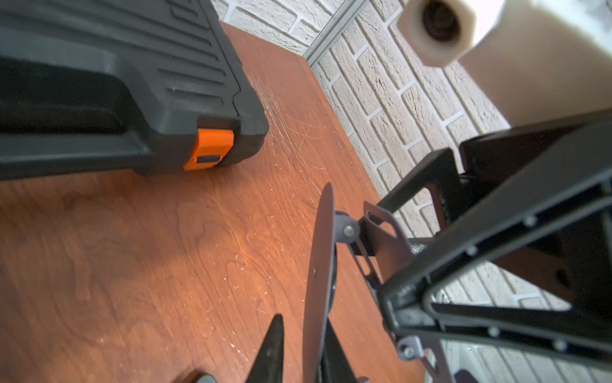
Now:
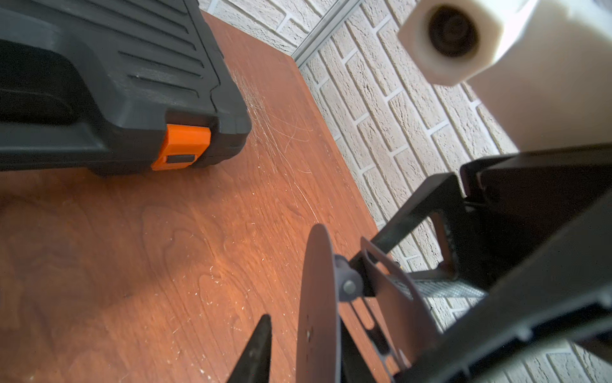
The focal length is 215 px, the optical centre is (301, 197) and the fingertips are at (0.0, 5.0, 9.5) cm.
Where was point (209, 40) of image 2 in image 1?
[230, 50]
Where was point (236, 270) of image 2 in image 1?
[258, 258]
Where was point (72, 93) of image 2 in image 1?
[121, 107]
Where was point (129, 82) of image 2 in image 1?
[167, 95]
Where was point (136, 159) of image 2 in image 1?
[172, 160]
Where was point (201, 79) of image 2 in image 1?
[225, 87]
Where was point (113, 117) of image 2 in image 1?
[156, 126]
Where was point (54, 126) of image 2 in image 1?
[109, 135]
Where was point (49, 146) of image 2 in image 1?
[109, 152]
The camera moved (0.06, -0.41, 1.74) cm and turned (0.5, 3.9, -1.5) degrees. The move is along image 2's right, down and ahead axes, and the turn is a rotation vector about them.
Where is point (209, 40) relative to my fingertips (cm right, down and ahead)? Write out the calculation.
In image 1: (230, 50)
Lens distortion: small
With the camera's turn undone = (230, 50) rotated by (-0.5, -3.9, 1.5) degrees = (218, 47)
Parallax in x = 218 - 209 = 9 px, too small to triangulate
Depth ≈ 21.8 cm
Right of the camera ≈ -9.3 cm
Down from the camera ≈ -14.9 cm
Offset = (right, down, depth) - fingertips = (-9.3, -14.9, 21.8) - (0.0, 5.0, 9.5) = (-9.3, -19.9, 12.3) cm
Between the fingers? no
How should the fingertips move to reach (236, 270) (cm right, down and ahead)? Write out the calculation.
In image 1: (258, 258)
Lens distortion: small, but non-square pixels can throw off triangulation
Depth ≈ 22.3 cm
Right of the camera ≈ -6.7 cm
Down from the camera ≈ 7.0 cm
Offset = (right, down, depth) - fingertips = (-6.7, 7.0, 22.3) - (0.0, 5.0, 9.5) = (-6.7, 2.0, 12.8) cm
Between the fingers? no
